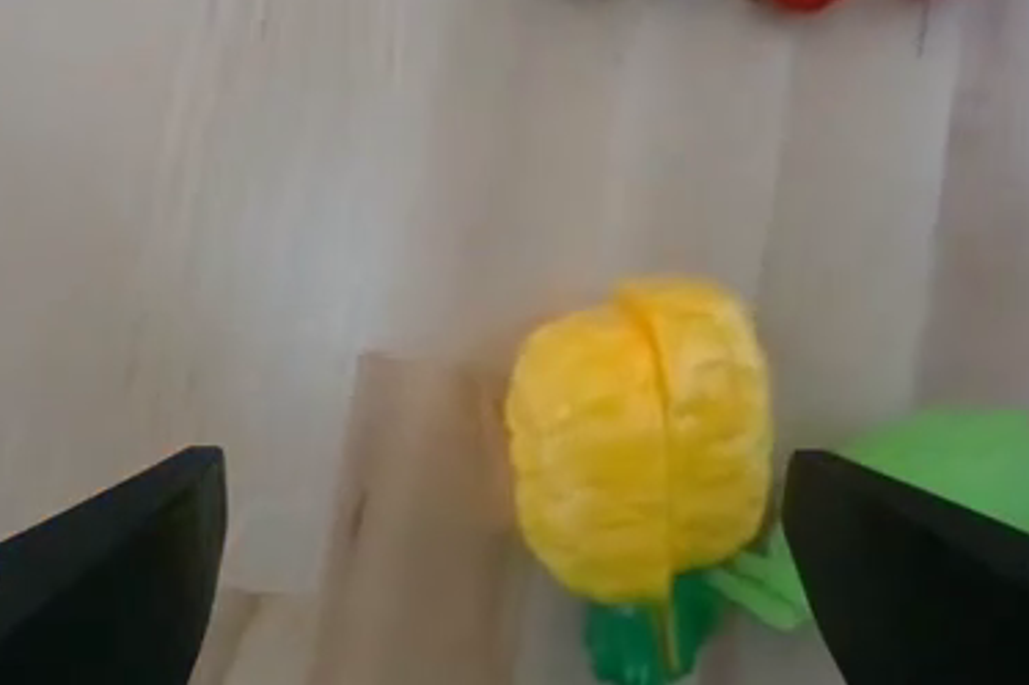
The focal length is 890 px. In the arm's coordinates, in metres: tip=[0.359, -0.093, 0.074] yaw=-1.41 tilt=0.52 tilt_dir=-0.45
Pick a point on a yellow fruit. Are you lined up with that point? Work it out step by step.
Yellow fruit: at (634, 438)
Going straight down, the gripper lands at: (368, 451)
Error right in the image ≈ 0.038 m
Error up in the image ≈ 0.003 m
Image right, in the arm's axes = (cos(yaw), sin(yaw)) = (cos(-1.41), sin(-1.41)) = (0.160, -0.987)
Image up, in the arm's axes = (-sin(yaw), cos(yaw)) = (0.987, 0.160)
Move = error right × image right + error up × image up = 0.038 × (0.160, -0.987) + 0.003 × (0.987, 0.160) = (0.009, -0.037) m
Goal = tip + move = (0.359, -0.093) + (0.009, -0.037) = (0.368, -0.130) m
Length of the move = √(0.009² + (-0.037)²) = 0.038 m
Lined up (within 0.02 m)? 0.038 ≥ 0.02, so no
